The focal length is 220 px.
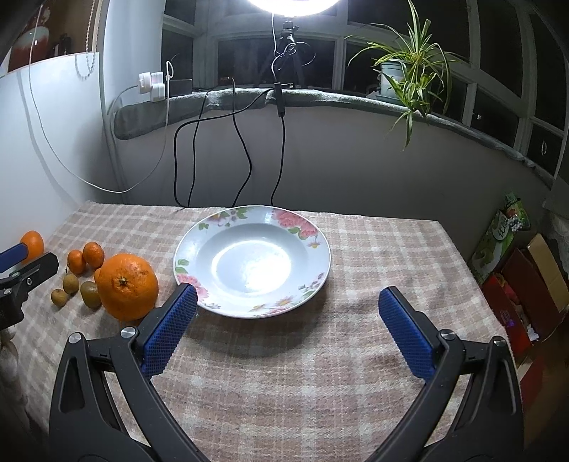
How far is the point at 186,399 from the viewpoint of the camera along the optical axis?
125 mm

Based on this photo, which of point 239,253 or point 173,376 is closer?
point 173,376

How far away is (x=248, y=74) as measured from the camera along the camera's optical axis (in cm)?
97.6

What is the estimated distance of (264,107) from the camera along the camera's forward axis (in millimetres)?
386

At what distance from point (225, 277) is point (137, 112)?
0.463 meters

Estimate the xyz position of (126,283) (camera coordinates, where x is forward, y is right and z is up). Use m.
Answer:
(0.164, -0.155, -0.057)

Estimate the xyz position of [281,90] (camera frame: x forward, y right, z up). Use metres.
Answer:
(0.365, -0.009, 0.259)

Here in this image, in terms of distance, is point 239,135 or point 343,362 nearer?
point 343,362

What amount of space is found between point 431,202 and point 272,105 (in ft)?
1.475

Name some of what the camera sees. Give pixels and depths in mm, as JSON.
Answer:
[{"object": "floral plate", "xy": [322, 249], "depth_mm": 249}]

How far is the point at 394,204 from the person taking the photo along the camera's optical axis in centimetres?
48.9

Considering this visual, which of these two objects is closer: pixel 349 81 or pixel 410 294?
pixel 410 294

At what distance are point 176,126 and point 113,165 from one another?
26.3 centimetres

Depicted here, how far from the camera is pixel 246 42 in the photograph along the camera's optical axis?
0.852 meters

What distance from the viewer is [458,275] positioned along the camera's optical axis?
0.245 metres

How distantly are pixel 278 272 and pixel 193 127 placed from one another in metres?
0.367

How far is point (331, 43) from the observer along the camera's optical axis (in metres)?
0.809

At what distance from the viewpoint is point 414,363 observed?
0.062 meters
